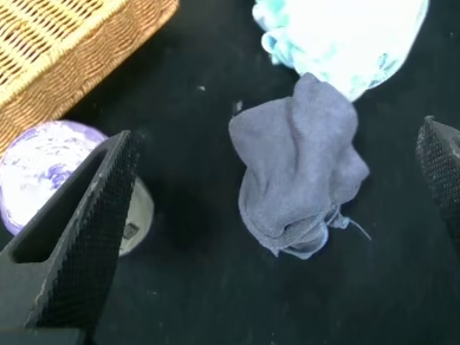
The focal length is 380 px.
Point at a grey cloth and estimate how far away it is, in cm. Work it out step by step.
Position in the image: (291, 134)
Endpoints: (284, 99), (316, 250)
Size in pixels = √((316 - 284)² + (250 - 99)²) = 154 px
Actual size ≈ 11.6 cm
Depth = focal length × actual size / size in pixels = 380 × 11.6 / 154 = 28.6 cm
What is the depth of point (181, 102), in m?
0.32
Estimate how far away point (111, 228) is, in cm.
10.1
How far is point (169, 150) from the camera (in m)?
0.31
